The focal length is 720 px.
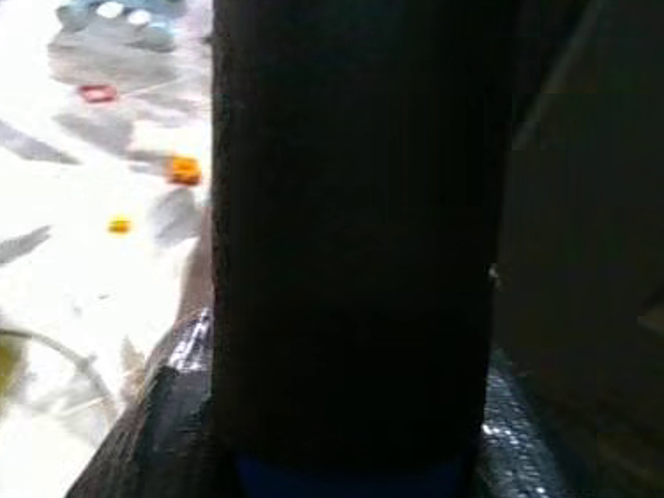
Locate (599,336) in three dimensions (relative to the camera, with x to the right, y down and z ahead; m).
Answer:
(0.171, 0.057, 0.479)

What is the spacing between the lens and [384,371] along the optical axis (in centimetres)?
5.7

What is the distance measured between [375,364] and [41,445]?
0.956 m

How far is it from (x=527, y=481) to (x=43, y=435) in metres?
0.965

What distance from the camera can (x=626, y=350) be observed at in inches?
18.72

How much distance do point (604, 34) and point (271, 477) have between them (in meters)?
0.399

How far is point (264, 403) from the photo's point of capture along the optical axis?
5.9 cm

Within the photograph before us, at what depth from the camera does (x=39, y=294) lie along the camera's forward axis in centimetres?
110.4

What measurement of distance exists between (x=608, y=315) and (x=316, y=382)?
0.450 m

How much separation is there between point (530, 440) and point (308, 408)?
0.022m

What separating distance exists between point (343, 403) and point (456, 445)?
1.2 cm

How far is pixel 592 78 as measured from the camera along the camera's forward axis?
1.366 feet

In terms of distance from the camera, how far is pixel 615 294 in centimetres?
46.3

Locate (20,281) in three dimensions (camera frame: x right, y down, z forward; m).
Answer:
(-0.501, 0.052, 1.110)

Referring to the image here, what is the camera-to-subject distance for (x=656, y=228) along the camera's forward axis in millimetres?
435

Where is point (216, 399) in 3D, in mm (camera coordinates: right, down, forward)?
(-10, 14, 63)

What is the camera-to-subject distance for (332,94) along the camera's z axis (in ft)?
0.185

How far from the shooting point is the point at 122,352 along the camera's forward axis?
106.6 centimetres
